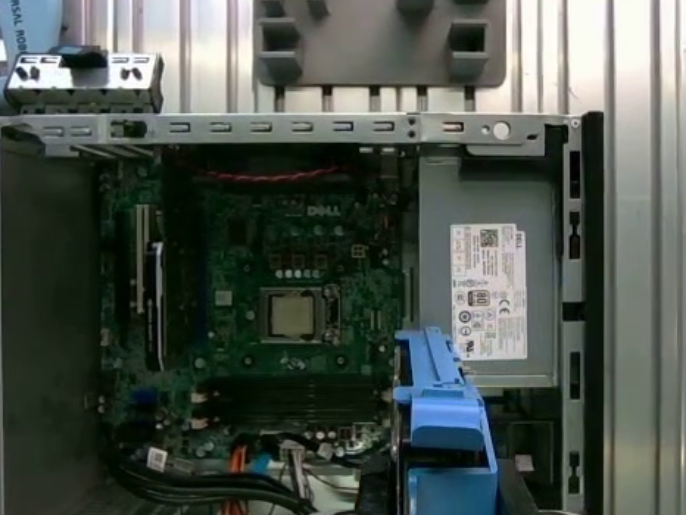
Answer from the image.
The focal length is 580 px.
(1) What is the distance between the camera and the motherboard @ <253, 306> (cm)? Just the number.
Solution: 46.9
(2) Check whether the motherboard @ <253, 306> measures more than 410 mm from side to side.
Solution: No
